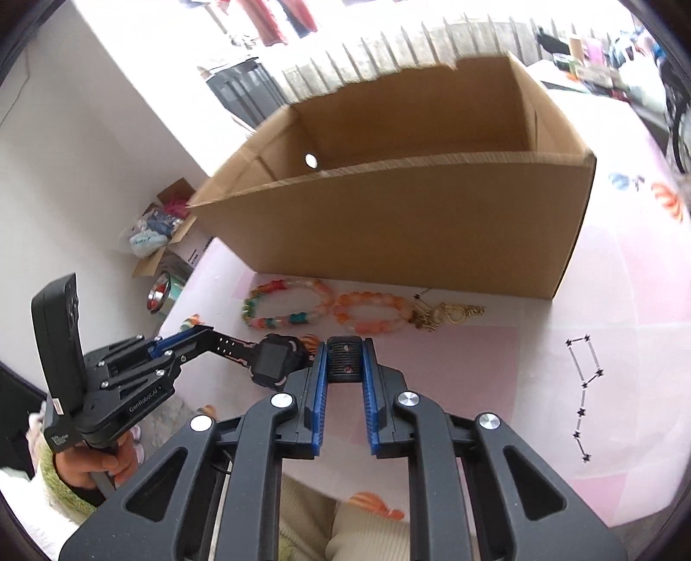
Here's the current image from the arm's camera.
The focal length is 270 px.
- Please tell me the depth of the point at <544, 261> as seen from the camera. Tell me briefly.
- Close to 11.9 cm.
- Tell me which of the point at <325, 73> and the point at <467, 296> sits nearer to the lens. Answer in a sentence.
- That's the point at <467, 296>.
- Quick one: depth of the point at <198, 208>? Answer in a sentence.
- Its depth is about 21.0 cm.
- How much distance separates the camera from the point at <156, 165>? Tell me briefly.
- 93.3 cm or so.
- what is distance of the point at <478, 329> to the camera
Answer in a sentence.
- The depth is 16.2 cm.
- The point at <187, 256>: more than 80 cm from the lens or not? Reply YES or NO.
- YES
